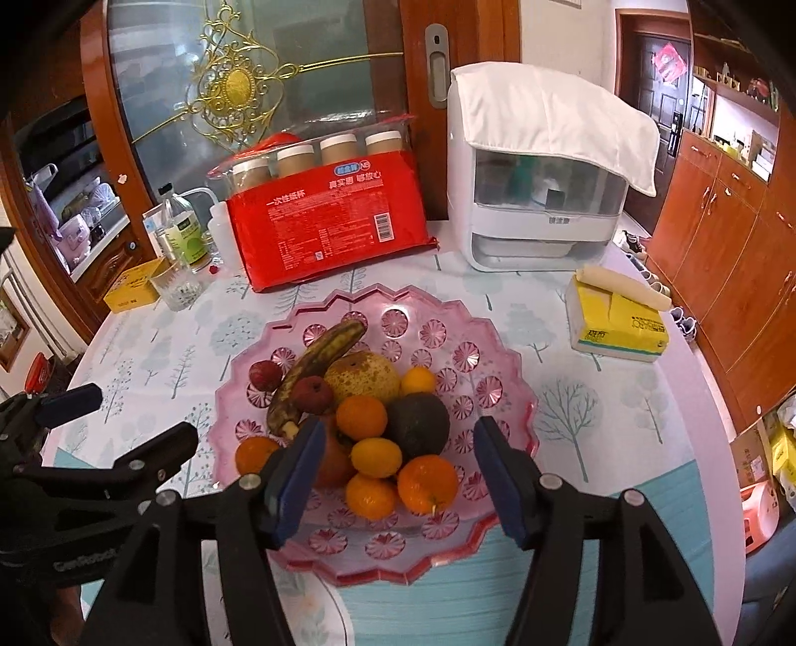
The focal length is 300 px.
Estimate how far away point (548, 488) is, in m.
0.072
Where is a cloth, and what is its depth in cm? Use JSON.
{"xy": [547, 116], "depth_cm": 23.6}
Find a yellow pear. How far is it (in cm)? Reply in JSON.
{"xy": [367, 375], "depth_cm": 25.8}
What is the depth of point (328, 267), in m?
0.426
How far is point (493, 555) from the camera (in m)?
0.202
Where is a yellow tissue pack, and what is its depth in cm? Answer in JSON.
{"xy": [616, 323], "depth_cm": 28.5}
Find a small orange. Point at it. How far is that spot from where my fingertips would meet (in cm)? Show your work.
Where the fingertips would meet: at (401, 425), depth ≈ 12.9 cm
Small orange: at (375, 455), depth ≈ 20.6 cm
Ahead = object depth − fingertip depth = 20.6 − 12.9 = 7.7 cm
Right of the fingertips ≈ -1.8 cm
Down from the fingertips ≈ 4.4 cm
Distance = √(ahead² + right² + down²) = √(7.7² + (-1.8)² + 4.4²) = 9.0 cm
